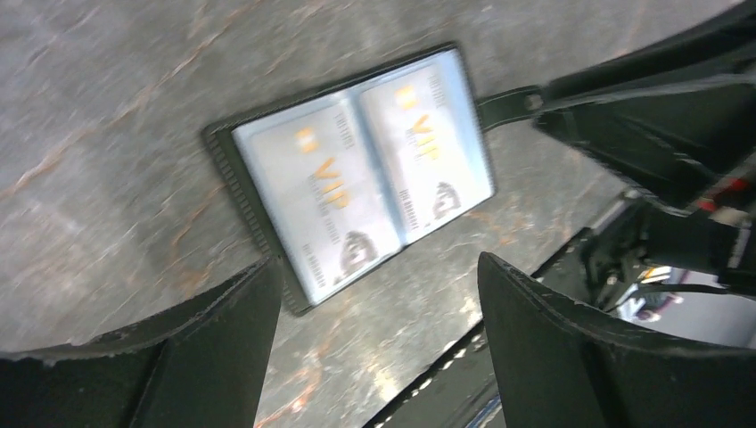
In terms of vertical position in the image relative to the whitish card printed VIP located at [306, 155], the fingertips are further down.
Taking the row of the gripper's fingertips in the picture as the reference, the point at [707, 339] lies below it.
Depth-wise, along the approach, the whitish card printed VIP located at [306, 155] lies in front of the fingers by 6 centimetres.
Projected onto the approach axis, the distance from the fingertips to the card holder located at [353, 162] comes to 7 centimetres.
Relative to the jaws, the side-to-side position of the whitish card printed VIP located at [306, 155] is 4 centimetres left.
